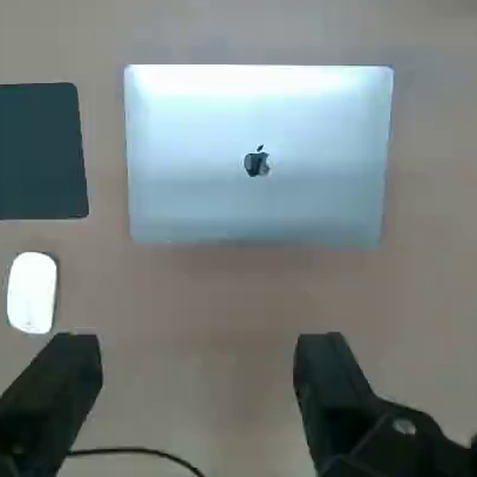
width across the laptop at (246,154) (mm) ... 210
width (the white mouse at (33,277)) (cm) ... 6
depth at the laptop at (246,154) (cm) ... 53
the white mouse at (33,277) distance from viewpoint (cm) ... 56
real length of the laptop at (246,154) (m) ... 0.31
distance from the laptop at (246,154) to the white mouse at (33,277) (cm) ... 30
